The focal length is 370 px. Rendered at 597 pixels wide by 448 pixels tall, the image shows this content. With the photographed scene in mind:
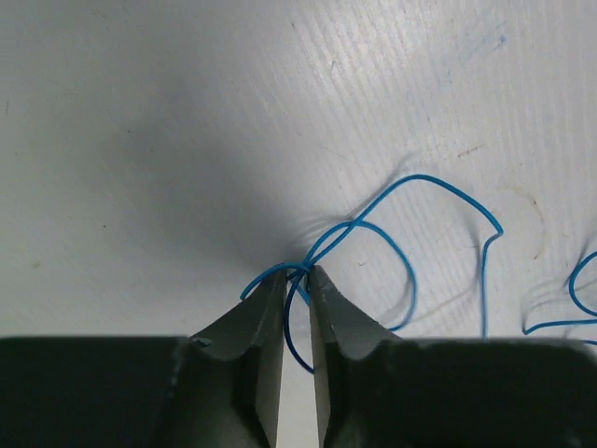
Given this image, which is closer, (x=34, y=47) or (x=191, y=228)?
(x=34, y=47)

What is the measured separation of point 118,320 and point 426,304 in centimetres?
13.4

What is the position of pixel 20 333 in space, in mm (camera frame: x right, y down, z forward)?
(-115, 43, 149)

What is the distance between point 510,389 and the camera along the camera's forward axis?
0.100 feet

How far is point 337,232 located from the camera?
143 mm

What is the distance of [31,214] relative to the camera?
12.6 centimetres

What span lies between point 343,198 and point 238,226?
1.60 inches

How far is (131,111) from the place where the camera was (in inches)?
4.50

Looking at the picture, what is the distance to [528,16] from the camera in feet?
0.374

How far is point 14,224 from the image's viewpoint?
12.7 centimetres

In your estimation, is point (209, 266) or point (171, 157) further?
point (209, 266)

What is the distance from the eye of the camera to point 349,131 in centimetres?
12.5

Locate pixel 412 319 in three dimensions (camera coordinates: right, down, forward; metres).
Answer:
(0.052, 0.041, 0.169)

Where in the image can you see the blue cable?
[438, 180]

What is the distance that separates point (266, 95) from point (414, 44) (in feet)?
0.162

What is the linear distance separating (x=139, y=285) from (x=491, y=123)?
0.145 metres

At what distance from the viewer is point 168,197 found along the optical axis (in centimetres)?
12.9
